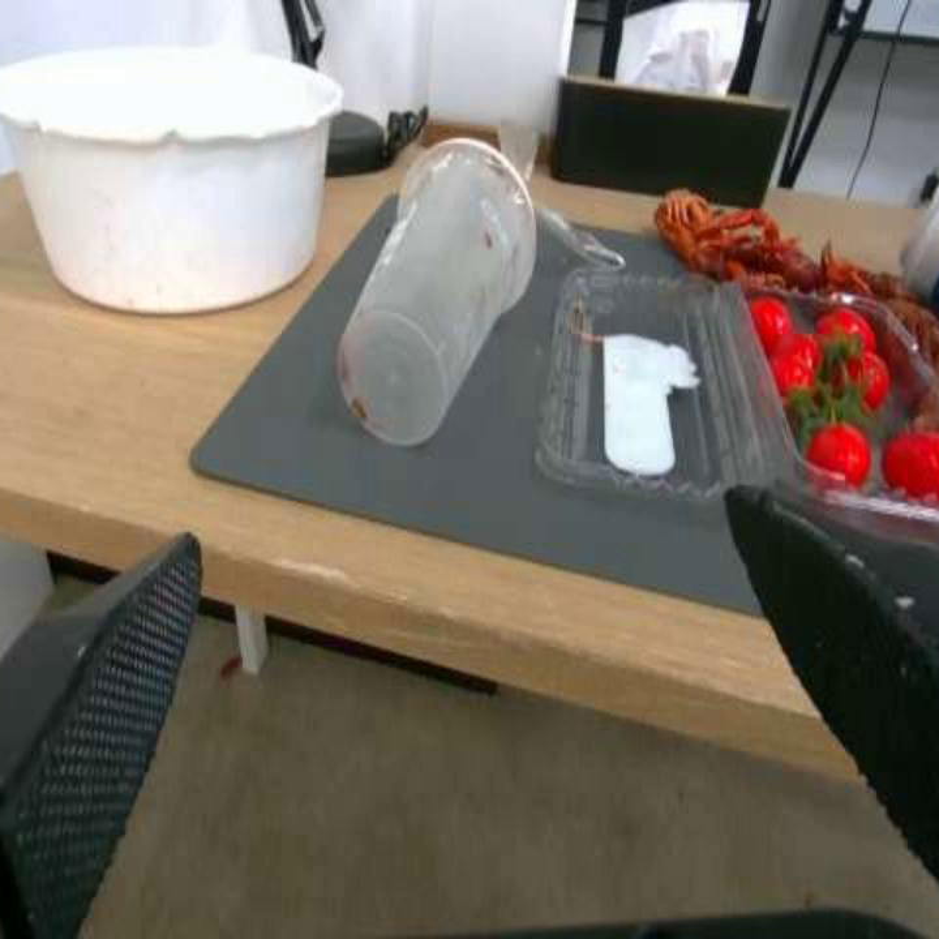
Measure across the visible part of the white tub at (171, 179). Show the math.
Real span ≈ 18.1 cm
Edge pixels: (22, 179), (322, 179)
Apparent span = 322 - 22 = 300 px
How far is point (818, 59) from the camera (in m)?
2.198
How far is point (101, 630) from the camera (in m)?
0.086
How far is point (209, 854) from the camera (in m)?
0.968
